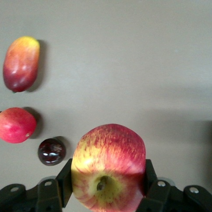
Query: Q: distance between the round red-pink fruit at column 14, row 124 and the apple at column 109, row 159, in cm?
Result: roughly 30.8 centimetres
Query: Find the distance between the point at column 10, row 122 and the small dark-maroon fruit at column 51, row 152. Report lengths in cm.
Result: ~10.3 centimetres
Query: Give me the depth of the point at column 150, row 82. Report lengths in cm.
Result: 36.9 centimetres from the camera.
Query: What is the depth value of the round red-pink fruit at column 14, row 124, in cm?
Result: Estimated at 36.6 centimetres.
